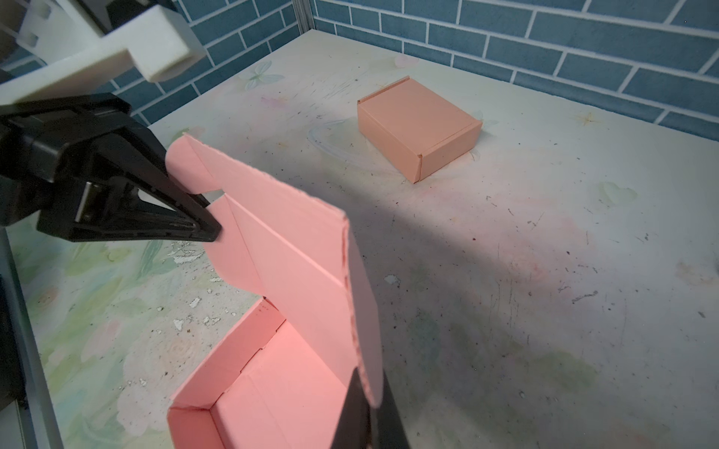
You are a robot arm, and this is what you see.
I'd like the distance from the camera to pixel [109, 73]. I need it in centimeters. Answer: Roughly 13.5 centimeters
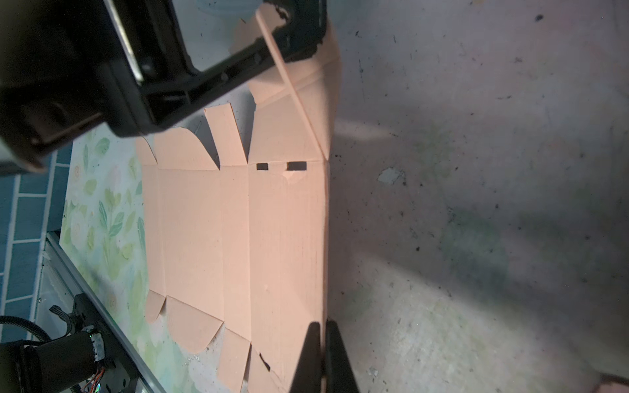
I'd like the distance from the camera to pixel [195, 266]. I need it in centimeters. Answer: Roughly 21.7 centimeters
